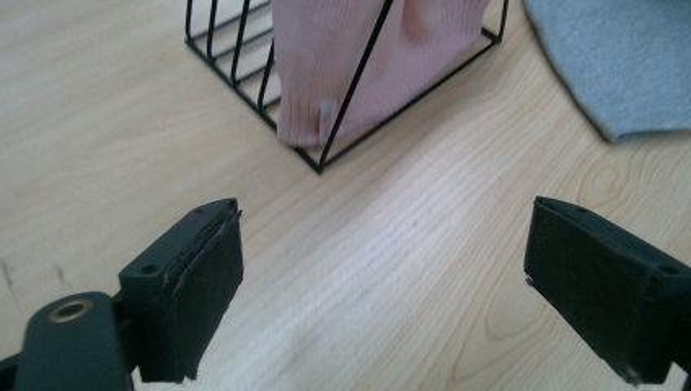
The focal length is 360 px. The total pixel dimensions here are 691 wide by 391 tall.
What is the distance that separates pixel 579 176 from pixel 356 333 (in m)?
0.17

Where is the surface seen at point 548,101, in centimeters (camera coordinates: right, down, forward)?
(14.6, -6.8, 25.3)

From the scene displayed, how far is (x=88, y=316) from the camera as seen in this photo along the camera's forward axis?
5.8 cm

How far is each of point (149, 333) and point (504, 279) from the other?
0.18m

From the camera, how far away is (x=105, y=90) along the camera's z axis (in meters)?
0.25

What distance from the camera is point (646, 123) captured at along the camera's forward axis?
0.24 metres

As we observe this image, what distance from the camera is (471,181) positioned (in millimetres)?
219

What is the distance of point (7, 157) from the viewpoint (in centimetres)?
21.7

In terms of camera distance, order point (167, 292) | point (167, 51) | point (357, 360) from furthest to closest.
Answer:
point (167, 51), point (357, 360), point (167, 292)

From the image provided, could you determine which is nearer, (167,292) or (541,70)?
(167,292)

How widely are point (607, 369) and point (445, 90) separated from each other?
19.0cm

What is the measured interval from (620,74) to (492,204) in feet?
0.53

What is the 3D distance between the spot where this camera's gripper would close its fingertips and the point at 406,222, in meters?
0.10

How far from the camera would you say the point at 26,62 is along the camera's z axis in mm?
257

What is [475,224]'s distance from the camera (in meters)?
0.20

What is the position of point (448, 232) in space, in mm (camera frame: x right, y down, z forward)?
(59, 21, 202)

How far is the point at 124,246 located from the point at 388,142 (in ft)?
0.55

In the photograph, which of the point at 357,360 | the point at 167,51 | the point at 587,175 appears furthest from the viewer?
the point at 167,51

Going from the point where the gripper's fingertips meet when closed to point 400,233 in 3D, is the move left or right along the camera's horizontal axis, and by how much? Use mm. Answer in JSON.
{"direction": "right", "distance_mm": 21}

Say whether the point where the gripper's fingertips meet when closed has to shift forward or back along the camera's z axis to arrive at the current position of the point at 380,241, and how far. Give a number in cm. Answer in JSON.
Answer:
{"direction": "forward", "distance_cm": 8.5}

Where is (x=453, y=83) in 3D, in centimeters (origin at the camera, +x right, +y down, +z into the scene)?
(7.9, -8.2, 25.9)

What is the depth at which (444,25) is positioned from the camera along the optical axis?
241 mm

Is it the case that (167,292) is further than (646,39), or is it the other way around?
(646,39)

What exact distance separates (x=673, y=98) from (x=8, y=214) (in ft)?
1.42

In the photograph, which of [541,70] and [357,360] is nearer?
[357,360]

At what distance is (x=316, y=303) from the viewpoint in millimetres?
181

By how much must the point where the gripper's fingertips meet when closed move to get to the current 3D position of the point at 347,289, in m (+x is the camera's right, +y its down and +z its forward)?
(-0.009, 0.041, 0.071)
